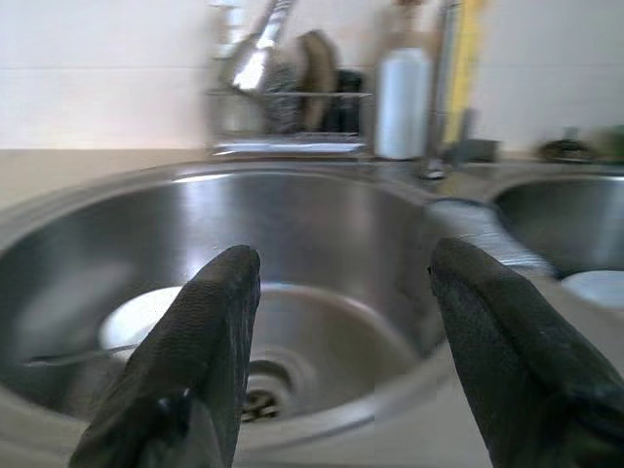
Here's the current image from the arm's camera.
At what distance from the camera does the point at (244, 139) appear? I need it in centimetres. 51.1
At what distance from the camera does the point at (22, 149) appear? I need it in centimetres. 59.0
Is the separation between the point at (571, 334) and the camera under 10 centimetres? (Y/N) Y
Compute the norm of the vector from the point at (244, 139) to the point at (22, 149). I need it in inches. 13.9
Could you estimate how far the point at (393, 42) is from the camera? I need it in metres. 0.489
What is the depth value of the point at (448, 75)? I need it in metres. 0.426
